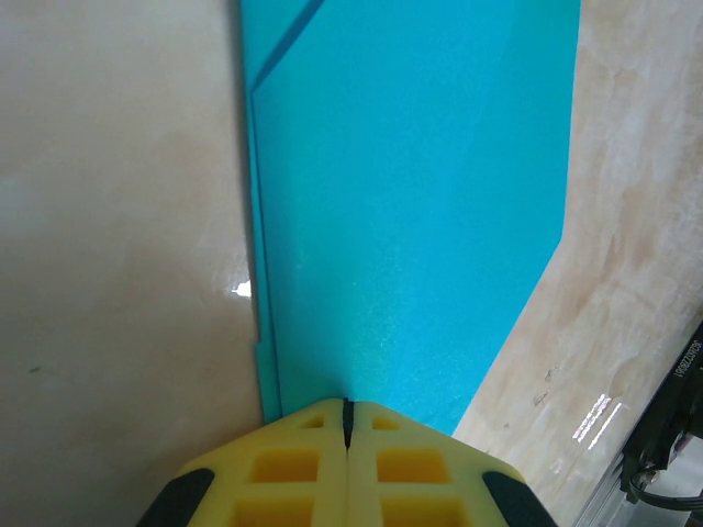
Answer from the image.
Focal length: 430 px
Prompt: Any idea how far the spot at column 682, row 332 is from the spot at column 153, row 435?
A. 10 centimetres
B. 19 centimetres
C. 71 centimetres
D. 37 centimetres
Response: D.

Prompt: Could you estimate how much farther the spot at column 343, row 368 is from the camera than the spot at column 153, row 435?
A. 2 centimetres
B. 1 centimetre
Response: A.

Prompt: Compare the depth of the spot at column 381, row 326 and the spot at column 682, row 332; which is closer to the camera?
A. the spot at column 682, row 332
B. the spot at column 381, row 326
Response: B.

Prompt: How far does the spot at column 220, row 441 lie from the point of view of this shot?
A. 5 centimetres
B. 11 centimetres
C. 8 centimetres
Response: C.

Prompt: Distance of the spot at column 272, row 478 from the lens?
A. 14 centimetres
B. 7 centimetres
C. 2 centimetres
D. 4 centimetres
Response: B.

